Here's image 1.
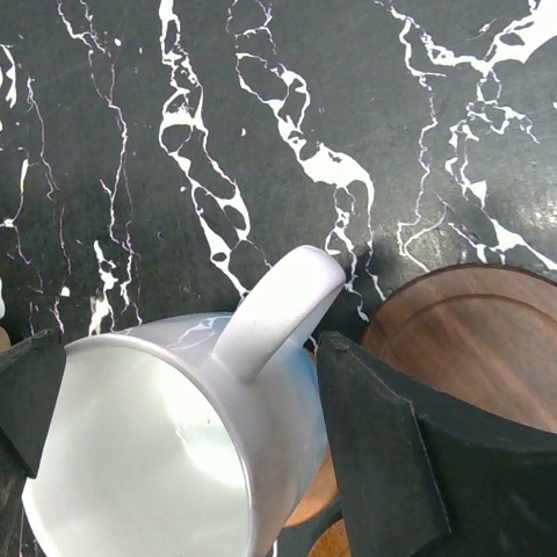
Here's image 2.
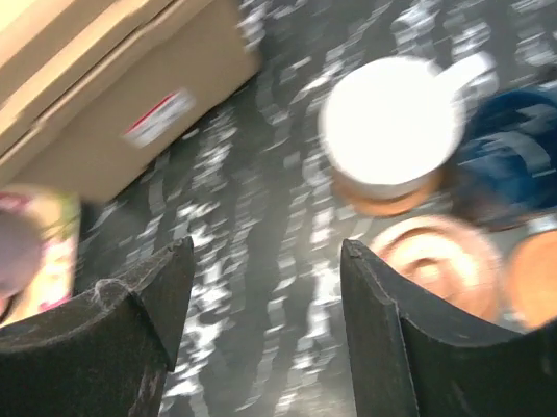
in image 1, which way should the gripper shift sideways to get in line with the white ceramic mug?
left
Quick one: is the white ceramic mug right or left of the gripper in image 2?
right
